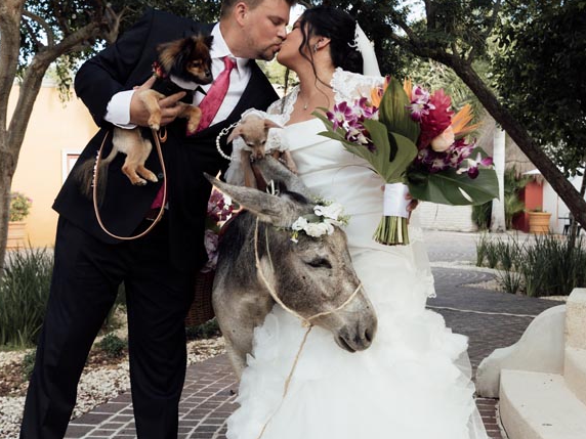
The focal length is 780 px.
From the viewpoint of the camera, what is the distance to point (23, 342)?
7.72 meters

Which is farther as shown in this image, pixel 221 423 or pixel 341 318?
pixel 221 423

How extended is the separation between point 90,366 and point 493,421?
3581 mm

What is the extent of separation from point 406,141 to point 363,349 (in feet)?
2.62

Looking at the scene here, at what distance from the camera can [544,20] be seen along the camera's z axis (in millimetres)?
10552

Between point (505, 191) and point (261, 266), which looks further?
point (505, 191)

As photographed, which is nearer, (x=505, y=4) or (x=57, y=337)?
(x=57, y=337)

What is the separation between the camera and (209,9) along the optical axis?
995 centimetres

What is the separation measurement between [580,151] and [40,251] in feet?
26.2

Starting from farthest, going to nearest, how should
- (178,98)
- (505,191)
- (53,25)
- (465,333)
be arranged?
1. (505,191)
2. (53,25)
3. (465,333)
4. (178,98)

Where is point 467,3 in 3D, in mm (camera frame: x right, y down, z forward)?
(2376, -2945, 10752)

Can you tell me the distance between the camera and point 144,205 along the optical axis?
121 inches

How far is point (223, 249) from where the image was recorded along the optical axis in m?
3.37

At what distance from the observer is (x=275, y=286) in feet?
10.0

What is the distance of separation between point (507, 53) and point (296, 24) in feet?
29.3

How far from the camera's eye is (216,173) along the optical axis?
333cm

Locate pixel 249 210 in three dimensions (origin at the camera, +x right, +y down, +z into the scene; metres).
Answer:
(-0.17, -0.03, 3.01)

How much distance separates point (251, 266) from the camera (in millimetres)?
3181

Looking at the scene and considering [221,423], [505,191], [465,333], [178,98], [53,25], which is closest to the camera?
[178,98]

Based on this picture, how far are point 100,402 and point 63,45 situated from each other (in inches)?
221

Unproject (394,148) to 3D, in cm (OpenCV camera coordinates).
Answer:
(38, -27, 296)

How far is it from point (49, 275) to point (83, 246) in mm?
5635

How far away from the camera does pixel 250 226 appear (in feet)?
10.5
